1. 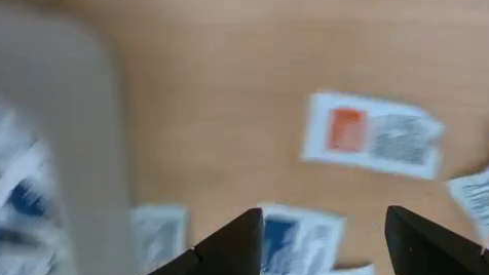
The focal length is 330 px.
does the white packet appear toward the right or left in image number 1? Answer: right
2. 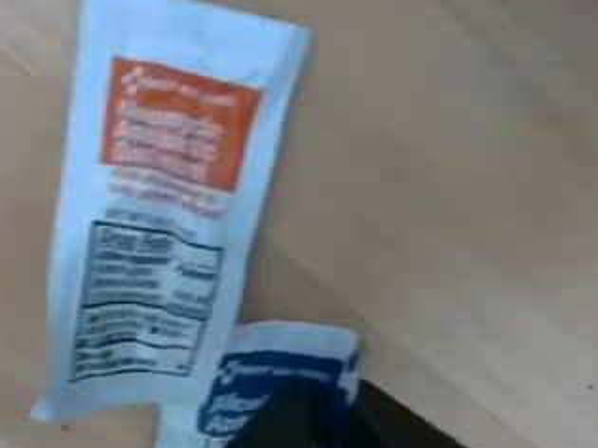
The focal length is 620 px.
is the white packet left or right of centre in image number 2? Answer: left
